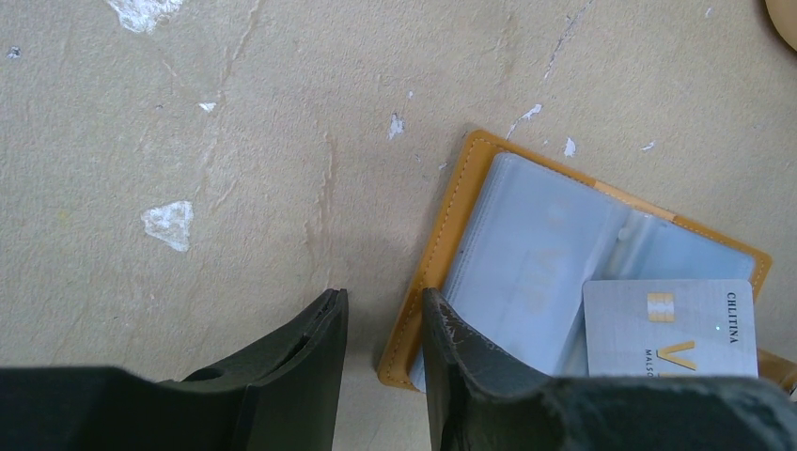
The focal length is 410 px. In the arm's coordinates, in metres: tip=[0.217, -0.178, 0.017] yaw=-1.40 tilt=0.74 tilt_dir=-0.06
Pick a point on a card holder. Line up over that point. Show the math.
Card holder: at (604, 235)
Where the gripper would land: (380, 292)
Gap right in the picture ≈ 0.089 m
Gap up in the picture ≈ 0.021 m
Picture right, in the arm's axes = (cos(yaw), sin(yaw)) = (cos(-1.40), sin(-1.40)) = (0.170, -0.985)
Picture up, in the arm's axes = (-sin(yaw), cos(yaw)) = (0.985, 0.170)
Move = gap right · picture right + gap up · picture up = 0.089 · (0.170, -0.985) + 0.021 · (0.985, 0.170) = (0.036, -0.084) m
Target = tip + move = (0.217, -0.178) + (0.036, -0.084) = (0.253, -0.262) m
Distance to move = √(0.036² + (-0.084)²) = 0.091 m
Lined up to begin with (within 0.02 m)? 0.091 ≥ 0.02, so no
